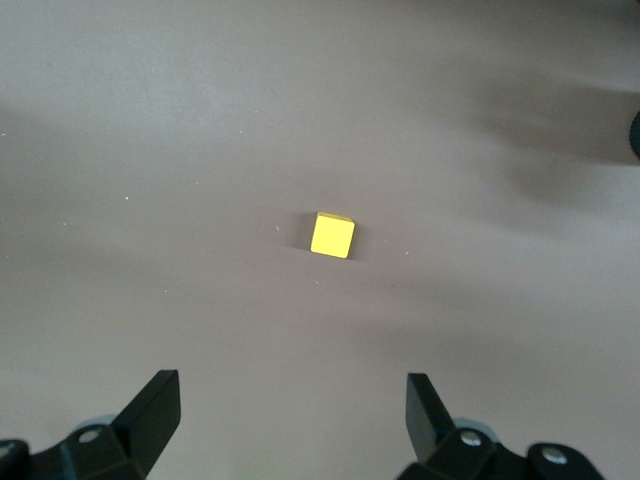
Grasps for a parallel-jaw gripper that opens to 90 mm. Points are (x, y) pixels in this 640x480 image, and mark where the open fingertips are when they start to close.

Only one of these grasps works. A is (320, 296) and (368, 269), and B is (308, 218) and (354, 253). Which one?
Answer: B

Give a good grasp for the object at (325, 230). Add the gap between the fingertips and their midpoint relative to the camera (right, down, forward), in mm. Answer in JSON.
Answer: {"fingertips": [[307, 227], [356, 237]], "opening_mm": 70, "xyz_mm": [13, -12, 546]}

